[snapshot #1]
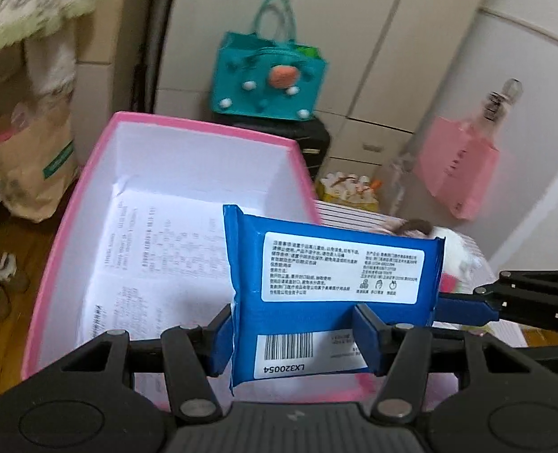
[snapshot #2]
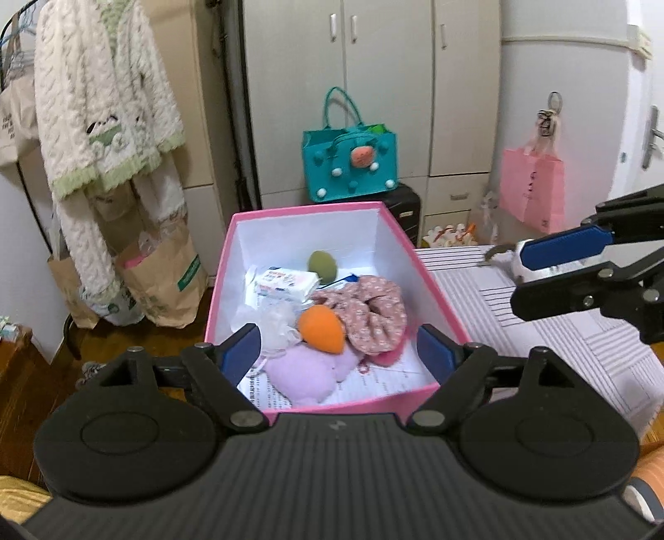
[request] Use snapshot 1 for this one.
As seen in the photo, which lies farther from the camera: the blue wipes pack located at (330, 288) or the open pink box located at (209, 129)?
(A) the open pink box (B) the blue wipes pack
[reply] (A)
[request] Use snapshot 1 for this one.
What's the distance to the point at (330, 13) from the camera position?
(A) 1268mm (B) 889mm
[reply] (B)
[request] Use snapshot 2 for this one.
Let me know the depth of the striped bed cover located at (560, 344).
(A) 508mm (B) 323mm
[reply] (B)
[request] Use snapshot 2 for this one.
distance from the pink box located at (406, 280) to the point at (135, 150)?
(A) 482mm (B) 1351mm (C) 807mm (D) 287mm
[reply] (C)
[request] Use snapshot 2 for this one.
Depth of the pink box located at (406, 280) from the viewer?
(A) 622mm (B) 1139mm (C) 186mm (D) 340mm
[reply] (D)
